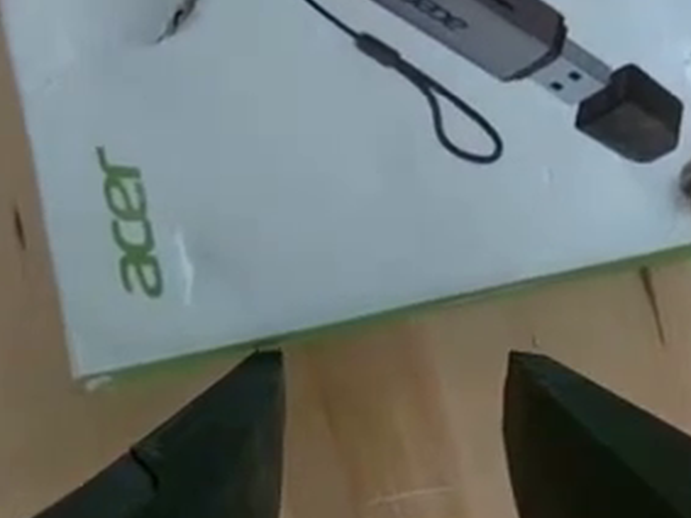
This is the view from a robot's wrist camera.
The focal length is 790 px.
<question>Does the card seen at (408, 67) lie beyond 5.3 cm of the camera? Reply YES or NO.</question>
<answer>YES</answer>
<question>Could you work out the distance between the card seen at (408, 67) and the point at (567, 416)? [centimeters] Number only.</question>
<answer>5.1</answer>
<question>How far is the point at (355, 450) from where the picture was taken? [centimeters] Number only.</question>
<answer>12.1</answer>
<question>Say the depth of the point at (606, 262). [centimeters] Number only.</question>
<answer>11.1</answer>
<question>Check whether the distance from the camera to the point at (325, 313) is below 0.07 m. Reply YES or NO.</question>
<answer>NO</answer>
